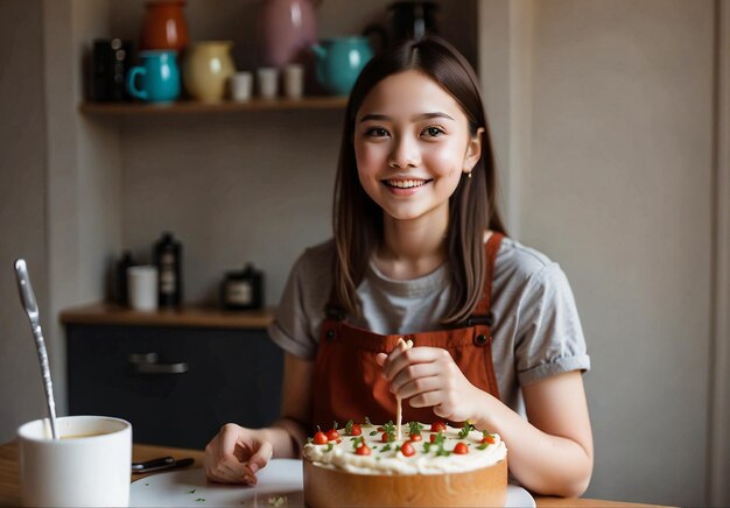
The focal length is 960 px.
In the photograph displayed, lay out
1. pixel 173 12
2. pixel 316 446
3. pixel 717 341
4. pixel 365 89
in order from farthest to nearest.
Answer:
pixel 173 12 > pixel 717 341 > pixel 365 89 > pixel 316 446

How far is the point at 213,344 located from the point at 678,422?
1.37m

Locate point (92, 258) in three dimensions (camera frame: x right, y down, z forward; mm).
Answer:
(-908, 14, 3197)

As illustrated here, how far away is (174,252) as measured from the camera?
10.3 ft

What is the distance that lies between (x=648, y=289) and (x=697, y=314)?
145mm

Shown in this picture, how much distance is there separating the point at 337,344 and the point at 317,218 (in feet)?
4.85

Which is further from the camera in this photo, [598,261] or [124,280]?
[124,280]

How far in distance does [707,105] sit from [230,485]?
1832 millimetres

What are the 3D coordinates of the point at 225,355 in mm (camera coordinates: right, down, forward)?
(-424, 311, 2920)

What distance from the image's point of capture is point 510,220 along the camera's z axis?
105 inches

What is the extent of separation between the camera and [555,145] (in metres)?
2.71

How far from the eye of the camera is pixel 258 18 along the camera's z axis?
3.00 metres

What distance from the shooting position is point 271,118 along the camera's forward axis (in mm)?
3178

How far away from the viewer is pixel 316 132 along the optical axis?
3.12 meters

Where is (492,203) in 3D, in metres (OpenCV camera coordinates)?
(0.24, -0.09, 1.78)

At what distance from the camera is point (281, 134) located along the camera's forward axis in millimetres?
3162

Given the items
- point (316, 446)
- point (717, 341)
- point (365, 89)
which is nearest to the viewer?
point (316, 446)

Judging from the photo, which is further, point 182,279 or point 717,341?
point 182,279

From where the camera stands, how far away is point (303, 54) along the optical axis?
2965 mm

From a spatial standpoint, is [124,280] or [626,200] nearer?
[626,200]

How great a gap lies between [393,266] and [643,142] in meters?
1.16

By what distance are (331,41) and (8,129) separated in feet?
3.67

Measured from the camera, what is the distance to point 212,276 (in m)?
3.28
